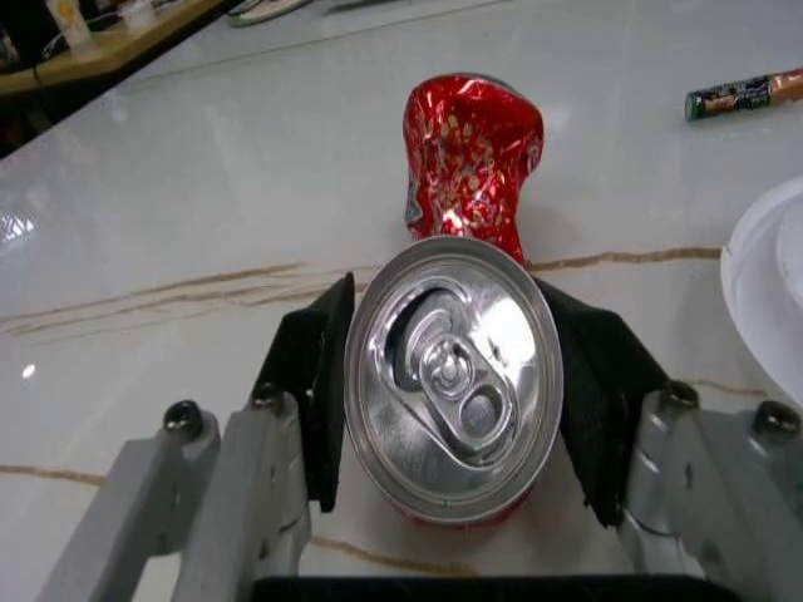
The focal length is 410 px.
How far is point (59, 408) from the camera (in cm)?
18.3
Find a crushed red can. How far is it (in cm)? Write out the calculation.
Location: (472, 131)
Edges: (407, 152), (528, 174)
Apparent size = sqrt((528 - 407)^2 + (174 - 152)^2) = 123 px
Actual size ≈ 4.3 cm
Depth = focal length * actual size / apparent size = 410 * 4.3 / 123 = 14.3 cm
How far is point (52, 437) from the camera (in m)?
0.173
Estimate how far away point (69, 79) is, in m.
1.054
